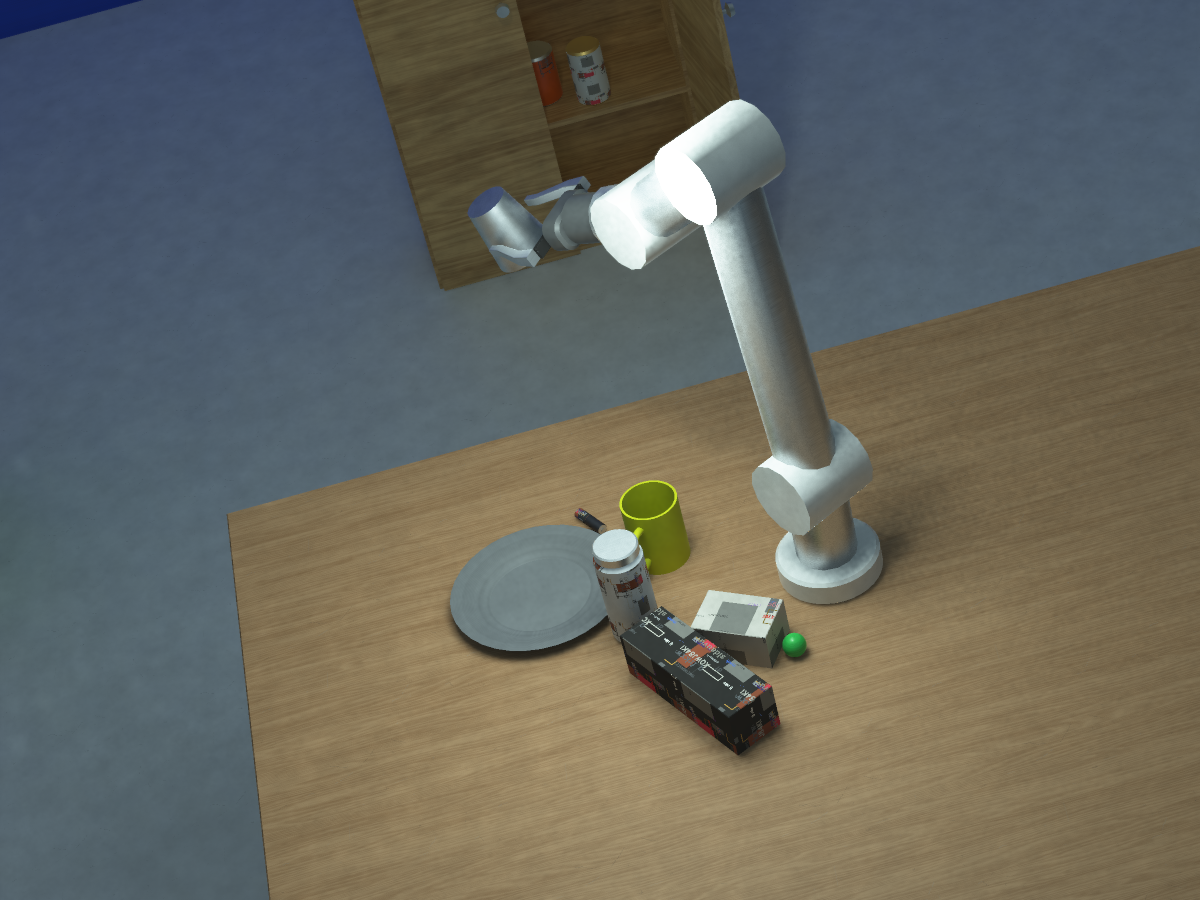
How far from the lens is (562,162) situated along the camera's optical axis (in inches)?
217.04

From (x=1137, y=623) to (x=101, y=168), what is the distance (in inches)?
134.93

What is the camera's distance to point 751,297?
3064 mm

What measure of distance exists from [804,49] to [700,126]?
9.478ft

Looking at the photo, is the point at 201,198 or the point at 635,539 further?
the point at 201,198

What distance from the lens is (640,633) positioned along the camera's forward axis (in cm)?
324.1

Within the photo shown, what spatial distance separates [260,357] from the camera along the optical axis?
211.26 inches

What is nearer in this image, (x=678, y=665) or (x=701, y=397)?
(x=678, y=665)

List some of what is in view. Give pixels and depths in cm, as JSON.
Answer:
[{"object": "ball", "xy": [794, 644], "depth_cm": 323.1}, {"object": "box", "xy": [700, 680], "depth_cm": 316.1}]

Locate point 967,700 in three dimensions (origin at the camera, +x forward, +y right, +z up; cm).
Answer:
(314.2, 42.4, -28.9)

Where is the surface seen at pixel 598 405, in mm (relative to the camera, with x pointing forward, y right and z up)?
(5039, -3, 82)

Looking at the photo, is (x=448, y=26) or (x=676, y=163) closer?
(x=676, y=163)

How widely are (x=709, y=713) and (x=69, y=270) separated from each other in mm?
2954

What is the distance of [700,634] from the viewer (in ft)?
10.561

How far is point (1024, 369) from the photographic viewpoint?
3564 mm

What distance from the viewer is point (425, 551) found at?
3.531 meters

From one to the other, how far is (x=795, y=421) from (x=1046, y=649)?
397 mm

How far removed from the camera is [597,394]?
5.064 meters
